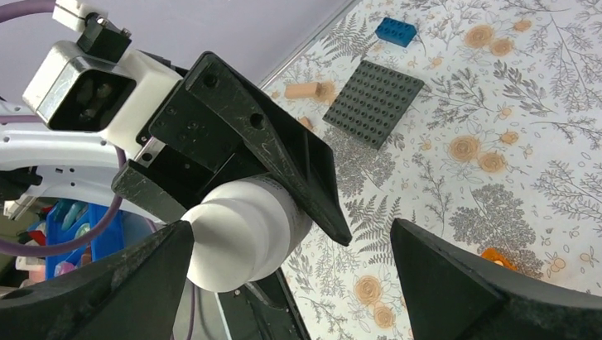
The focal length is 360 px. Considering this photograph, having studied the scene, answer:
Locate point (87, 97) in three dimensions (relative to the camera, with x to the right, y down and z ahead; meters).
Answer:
(-0.111, -0.038, 0.183)

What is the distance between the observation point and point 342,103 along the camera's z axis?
63.2 centimetres

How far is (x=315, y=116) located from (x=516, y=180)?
1.129 ft

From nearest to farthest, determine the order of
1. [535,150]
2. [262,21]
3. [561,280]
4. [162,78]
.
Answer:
[162,78]
[561,280]
[535,150]
[262,21]

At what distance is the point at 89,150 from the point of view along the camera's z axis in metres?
0.34

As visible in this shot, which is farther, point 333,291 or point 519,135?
point 333,291

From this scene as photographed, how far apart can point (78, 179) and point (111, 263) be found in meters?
0.42

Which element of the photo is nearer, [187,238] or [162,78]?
[187,238]

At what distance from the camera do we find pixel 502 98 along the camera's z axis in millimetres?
496

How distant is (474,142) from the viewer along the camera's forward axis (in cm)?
49.5

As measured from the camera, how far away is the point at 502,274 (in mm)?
87

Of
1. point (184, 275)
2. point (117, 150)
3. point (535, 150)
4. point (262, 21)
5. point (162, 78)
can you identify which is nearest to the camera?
point (184, 275)

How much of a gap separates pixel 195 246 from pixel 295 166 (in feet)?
0.23

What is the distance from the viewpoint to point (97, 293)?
76mm

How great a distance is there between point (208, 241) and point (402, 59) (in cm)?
54.6

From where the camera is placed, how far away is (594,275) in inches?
14.91

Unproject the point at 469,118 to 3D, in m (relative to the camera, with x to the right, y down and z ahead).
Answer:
(0.238, -0.072, 0.511)

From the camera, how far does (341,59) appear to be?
68.3 centimetres

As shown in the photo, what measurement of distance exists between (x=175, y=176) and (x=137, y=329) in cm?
15.3

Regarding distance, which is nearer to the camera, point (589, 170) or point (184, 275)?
point (184, 275)

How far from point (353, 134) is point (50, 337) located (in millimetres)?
561

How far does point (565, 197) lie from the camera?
0.42 m

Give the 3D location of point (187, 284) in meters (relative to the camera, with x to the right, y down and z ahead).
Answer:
(-0.224, 0.227, 0.692)
